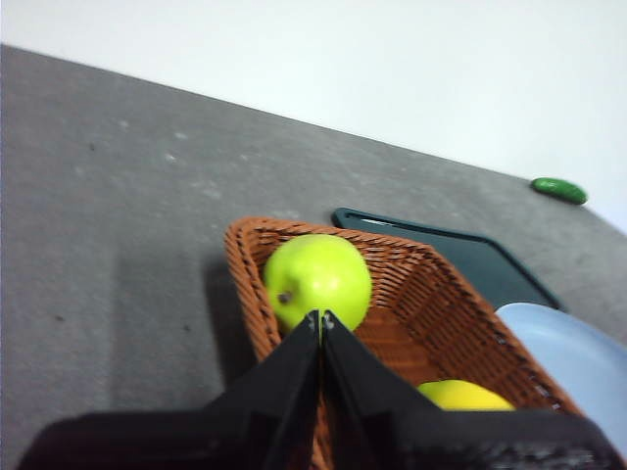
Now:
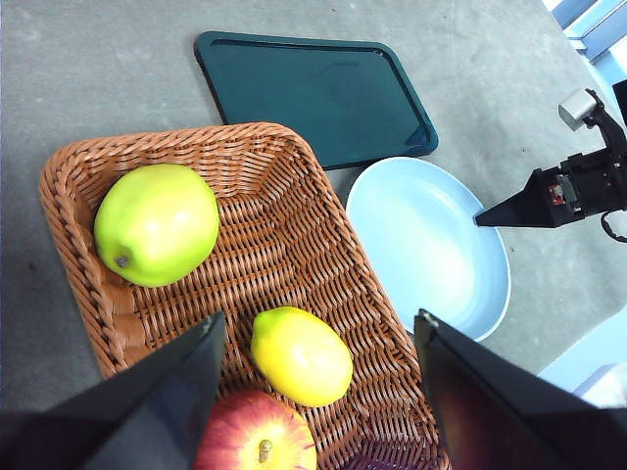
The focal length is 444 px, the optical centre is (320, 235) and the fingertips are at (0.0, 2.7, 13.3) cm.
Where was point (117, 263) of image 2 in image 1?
[279, 301]
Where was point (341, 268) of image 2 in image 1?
[501, 368]
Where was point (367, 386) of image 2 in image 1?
out of view
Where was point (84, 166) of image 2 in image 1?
[257, 235]
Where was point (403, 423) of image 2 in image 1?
out of view
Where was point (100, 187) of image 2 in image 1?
[263, 256]
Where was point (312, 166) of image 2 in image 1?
[453, 273]
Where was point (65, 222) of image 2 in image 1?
[243, 254]
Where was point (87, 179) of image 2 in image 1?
[256, 248]
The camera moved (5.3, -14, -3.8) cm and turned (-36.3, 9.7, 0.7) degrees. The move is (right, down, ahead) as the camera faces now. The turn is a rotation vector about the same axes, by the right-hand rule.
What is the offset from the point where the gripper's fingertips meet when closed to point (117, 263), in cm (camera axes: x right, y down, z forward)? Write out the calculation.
Match in image 1: (279, 301)
Lens distortion: small
Without the rotation = (279, 301) rotated by (36.3, -9.7, -0.7) degrees = (188, -2)
Disparity in y = -2 - 263 = -265 px
Pixels from centre = -2 - 235 = -237 px
Depth = (focal length × move down - pixels from centre × move ahead) / disparity = (444 × (-14) - (-237) × (-3.8)) / (-265) = (-6216 - 900.6) / (-265) = -7116.6 / (-265) = 26.9 cm
Right of the camera = (x - centre x) × depth / focal length = (117 - 320) × 26.9 / 444 = -12.3 cm
Down from the camera = (y - centre y) × depth / focal length = (263 - 235) × 26.9 / 444 = 1.7 cm
From the fingertips = (right, down, depth) - fingertips = (-12.3, 1.7, 26.9) - (0.0, 2.7, 13.3) = (-12.3, -1.0, 13.6) cm
If I closed now, would that point be between the fingertips? no
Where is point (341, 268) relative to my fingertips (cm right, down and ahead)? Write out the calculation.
Match in image 1: (501, 368)
Lens distortion: small
Without the rotation = (501, 368) rotated by (36.3, -9.7, -0.7) degrees = (418, 75)
Disparity in y = 75 - 268 = -193 px
Pixels from centre = 75 - 235 = -160 px
Depth = (focal length × move down - pixels from centre × move ahead) / disparity = (444 × (-14) - (-160) × (-3.8)) / (-193) = (-6216 - 608) / (-193) = -6824 / (-193) = 35.4 cm
Right of the camera = (x - centre x) × depth / focal length = (341 - 320) × 35.4 / 444 = 1.7 cm
Down from the camera = (y - centre y) × depth / focal length = (268 - 235) × 35.4 / 444 = 2.6 cm
From the fingertips = (right, down, depth) - fingertips = (1.7, 2.6, 35.4) - (0.0, 2.7, 13.3) = (1.7, -0.1, 22.1) cm
If I closed now, would that point be between the fingertips? no
